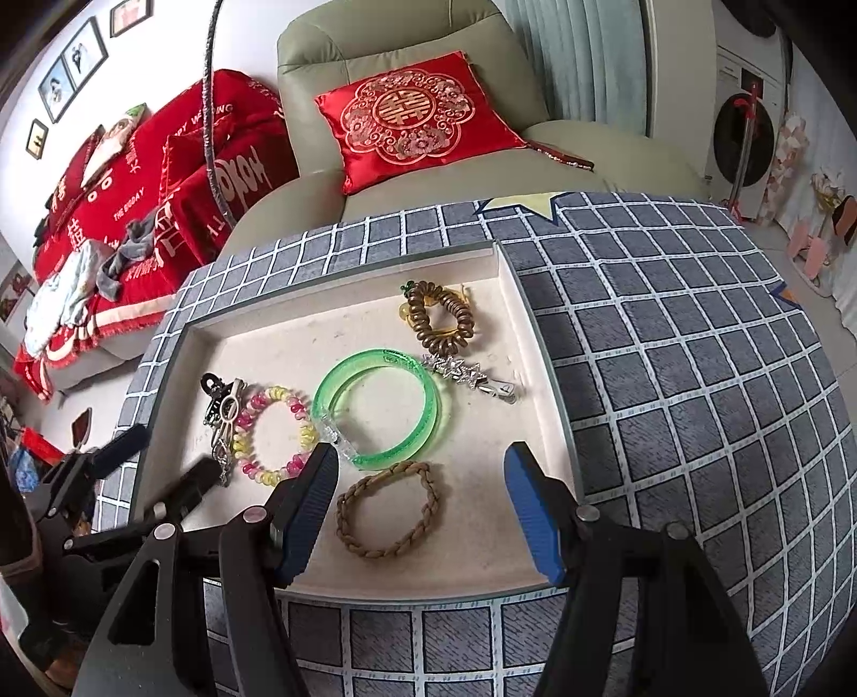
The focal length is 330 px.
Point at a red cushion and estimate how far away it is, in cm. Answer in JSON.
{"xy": [423, 115], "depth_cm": 57.6}
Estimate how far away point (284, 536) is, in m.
0.068
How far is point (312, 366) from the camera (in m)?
0.230
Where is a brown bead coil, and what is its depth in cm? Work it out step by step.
Location: (442, 342)
Endpoints: (408, 322), (471, 311)
Size in the image = √((471 − 408)² + (322 − 311)²) = 64 px
Actual size ≈ 4.1 cm
Depth = focal length × actual size ÷ size in the image = 330 × 4.1 ÷ 64 = 21.1 cm
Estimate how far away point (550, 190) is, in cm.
45.0
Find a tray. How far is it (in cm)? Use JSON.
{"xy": [287, 340], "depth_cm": 25.2}
